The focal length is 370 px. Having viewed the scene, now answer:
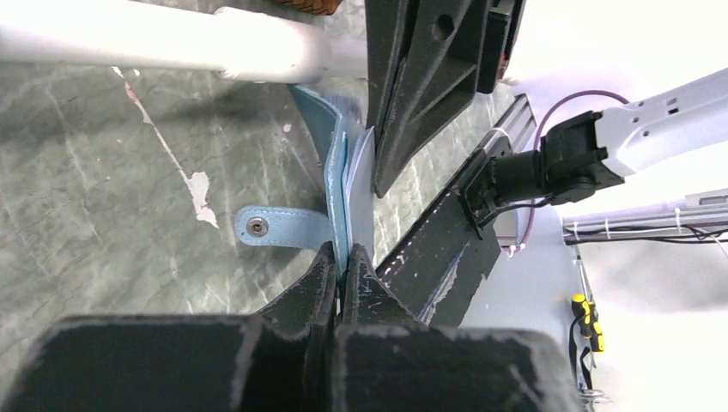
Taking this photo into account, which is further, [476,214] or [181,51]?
[476,214]

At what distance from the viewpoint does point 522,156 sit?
0.461 meters

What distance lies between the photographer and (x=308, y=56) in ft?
0.671

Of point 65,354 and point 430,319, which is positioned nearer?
point 65,354

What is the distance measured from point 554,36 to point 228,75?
64.1 centimetres

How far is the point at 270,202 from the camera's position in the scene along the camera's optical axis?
244 mm

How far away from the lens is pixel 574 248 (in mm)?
809

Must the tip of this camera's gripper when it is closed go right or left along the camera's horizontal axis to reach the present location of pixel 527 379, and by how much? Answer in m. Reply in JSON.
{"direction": "right", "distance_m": 0.020}

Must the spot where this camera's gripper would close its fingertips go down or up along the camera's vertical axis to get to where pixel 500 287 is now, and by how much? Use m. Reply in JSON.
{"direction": "down", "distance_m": 0.086}

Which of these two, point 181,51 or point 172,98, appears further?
point 172,98

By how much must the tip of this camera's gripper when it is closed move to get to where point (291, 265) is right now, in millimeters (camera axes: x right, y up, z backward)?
(-42, -21, -100)

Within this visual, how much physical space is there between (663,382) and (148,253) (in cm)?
116.0

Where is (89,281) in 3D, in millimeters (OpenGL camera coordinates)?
(-123, -33, -166)

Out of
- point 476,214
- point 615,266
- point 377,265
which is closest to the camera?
point 377,265

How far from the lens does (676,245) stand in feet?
2.690

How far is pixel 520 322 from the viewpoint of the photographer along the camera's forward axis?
0.523 m

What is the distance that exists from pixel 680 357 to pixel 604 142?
31.64 inches

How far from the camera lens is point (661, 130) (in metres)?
0.345

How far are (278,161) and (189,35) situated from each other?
106mm

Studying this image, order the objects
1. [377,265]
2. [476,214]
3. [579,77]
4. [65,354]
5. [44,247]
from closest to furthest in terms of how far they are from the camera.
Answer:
[65,354] → [44,247] → [377,265] → [476,214] → [579,77]

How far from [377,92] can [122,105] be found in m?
0.130

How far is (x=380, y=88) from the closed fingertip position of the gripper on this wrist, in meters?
0.073

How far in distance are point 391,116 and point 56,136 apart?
151 mm

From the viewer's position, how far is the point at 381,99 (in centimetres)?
16.5

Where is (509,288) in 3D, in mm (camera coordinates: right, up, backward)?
(202, -111, -508)

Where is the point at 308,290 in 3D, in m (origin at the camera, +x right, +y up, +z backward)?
(-0.014, -0.021, -0.094)

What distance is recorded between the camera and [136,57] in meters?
0.146
